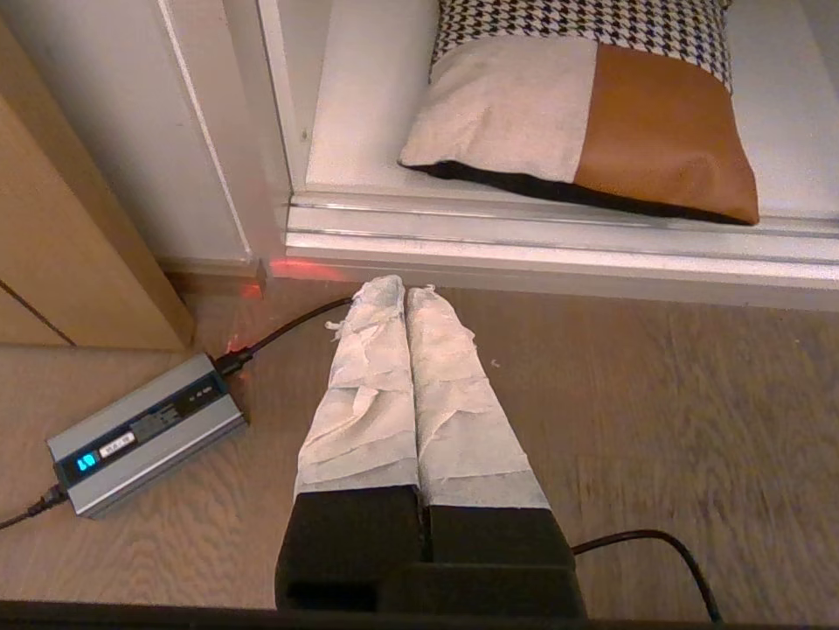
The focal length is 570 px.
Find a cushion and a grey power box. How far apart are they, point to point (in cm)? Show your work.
Cushion: pixel (574, 115), depth ≈ 66.1 cm
Grey power box: pixel (135, 438), depth ≈ 66.0 cm
Offset across the image ≈ 63.6 cm
Depth offset = 66.1 - 66.0 = 0.1 cm
Straight-line distance = sqrt(offset across the image^2 + depth offset^2) = sqrt(63.6^2 + 0.1^2) = 63.6 cm
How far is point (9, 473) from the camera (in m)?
0.700
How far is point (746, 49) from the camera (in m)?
0.864
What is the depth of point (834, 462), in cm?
67.7
